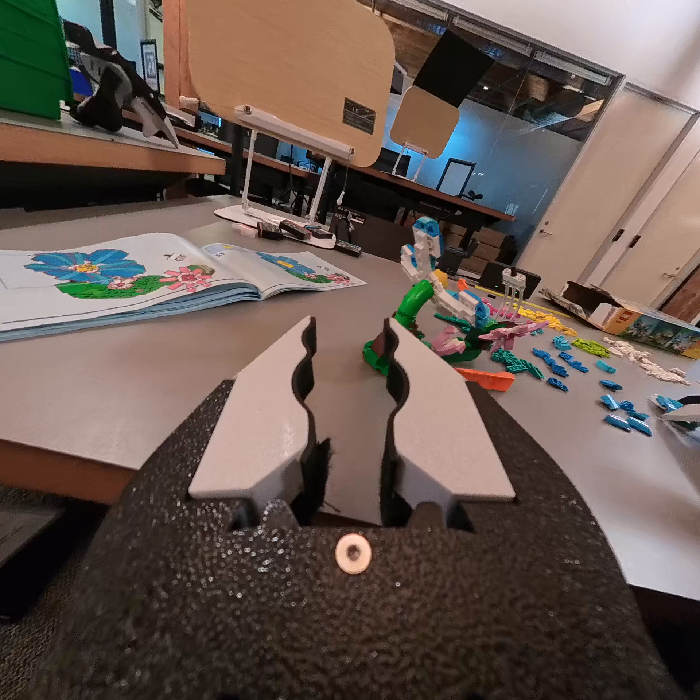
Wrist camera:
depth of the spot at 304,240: 54.3cm
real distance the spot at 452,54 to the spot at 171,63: 206.5cm
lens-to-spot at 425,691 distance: 3.7cm
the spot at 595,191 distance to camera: 354.1cm
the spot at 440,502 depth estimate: 6.4cm
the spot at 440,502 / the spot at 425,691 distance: 3.1cm
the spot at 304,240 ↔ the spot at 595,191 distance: 460.3cm
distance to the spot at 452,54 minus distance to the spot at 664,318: 62.9cm
